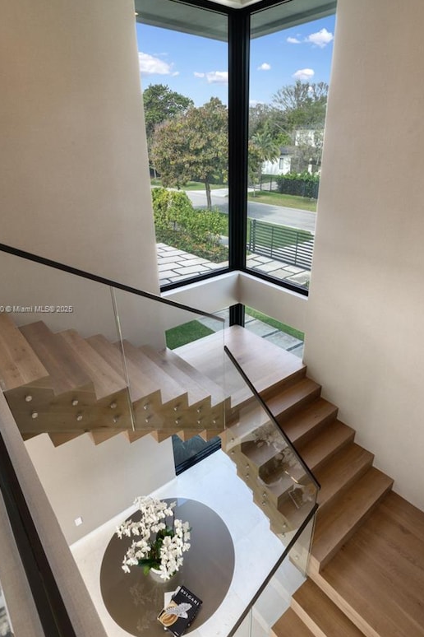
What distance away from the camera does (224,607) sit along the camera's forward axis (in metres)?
3.99

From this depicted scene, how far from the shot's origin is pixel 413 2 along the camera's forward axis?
2.52m

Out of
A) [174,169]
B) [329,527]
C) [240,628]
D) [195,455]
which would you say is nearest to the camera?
[240,628]

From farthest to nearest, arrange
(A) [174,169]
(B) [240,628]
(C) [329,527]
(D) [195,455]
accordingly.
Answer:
(D) [195,455]
(A) [174,169]
(C) [329,527]
(B) [240,628]

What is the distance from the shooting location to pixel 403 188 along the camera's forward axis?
2.93 metres

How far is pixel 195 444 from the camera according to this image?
550cm

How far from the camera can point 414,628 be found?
2817mm

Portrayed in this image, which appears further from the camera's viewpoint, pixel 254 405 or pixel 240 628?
pixel 254 405

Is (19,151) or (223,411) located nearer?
(19,151)

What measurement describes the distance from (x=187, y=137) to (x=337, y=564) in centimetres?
468

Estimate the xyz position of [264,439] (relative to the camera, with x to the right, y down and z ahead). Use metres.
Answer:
(0.55, 1.25, 3.69)

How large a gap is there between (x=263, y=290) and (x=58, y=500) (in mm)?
3582

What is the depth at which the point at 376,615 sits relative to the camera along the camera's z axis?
2.91m

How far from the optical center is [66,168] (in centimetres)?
330

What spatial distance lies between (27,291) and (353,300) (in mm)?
3193

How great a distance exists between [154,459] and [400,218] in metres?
4.17

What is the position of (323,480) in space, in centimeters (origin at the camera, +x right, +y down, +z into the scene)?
(118, 170, 376)

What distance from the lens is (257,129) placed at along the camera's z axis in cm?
437

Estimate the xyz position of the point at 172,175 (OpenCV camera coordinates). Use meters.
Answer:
(-0.45, -1.67, 4.18)

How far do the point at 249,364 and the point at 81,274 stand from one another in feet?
8.23

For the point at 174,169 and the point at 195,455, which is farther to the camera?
the point at 195,455

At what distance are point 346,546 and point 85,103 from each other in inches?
188

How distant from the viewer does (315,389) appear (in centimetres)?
431
